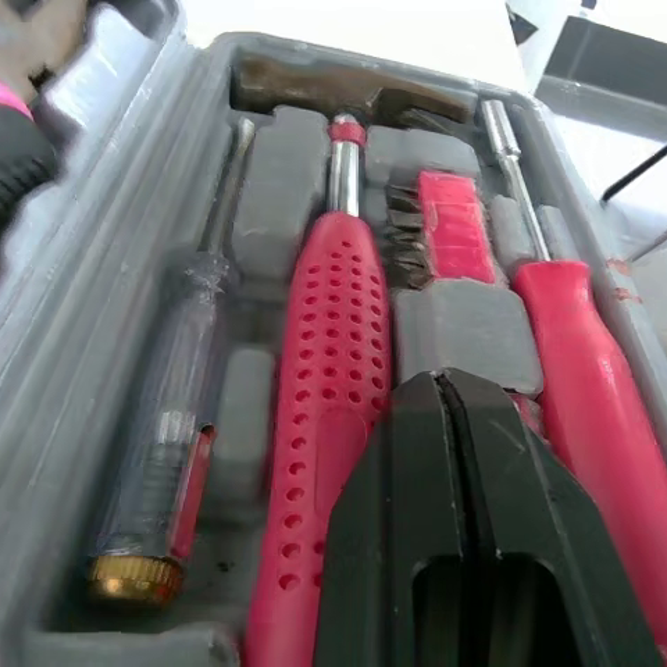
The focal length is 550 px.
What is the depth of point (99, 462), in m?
0.083
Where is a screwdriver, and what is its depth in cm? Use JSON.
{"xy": [599, 431], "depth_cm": 10.0}
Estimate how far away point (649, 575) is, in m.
0.082
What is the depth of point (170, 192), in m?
0.119
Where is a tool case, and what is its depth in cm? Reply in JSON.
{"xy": [40, 374], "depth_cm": 8.5}
